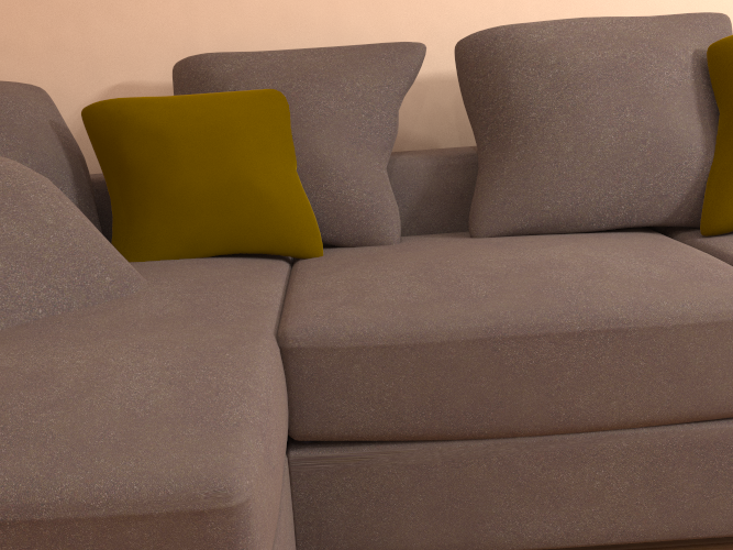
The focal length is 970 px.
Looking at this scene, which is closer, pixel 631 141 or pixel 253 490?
pixel 253 490

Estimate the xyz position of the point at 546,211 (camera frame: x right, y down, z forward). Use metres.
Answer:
(0.47, -0.16, 2.55)

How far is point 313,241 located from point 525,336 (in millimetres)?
842

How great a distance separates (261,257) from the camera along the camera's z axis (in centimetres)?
257

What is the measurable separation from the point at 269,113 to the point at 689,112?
1098mm

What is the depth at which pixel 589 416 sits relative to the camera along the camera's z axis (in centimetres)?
190

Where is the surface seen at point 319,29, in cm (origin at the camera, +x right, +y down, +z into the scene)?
(-15, -79, 315)

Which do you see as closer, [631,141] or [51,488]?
[51,488]

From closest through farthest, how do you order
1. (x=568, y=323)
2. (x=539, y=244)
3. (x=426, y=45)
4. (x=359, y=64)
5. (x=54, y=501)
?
(x=54, y=501), (x=568, y=323), (x=539, y=244), (x=359, y=64), (x=426, y=45)

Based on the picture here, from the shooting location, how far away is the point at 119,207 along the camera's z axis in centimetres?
256

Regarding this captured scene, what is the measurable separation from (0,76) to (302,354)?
6.05ft

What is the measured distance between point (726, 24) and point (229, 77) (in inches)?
55.4

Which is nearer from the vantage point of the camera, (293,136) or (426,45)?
(293,136)

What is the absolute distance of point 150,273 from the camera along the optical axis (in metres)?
2.30

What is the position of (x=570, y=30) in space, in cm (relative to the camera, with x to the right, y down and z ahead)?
(55, -66, 268)

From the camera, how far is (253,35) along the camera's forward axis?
3143mm

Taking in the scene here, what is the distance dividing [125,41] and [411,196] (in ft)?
3.59

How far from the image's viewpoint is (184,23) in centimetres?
313

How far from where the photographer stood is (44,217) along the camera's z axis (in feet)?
6.67

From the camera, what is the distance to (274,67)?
2.79 meters

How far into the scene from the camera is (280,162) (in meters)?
2.59

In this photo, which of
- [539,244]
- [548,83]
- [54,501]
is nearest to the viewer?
[54,501]

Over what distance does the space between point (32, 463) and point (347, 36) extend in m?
2.16
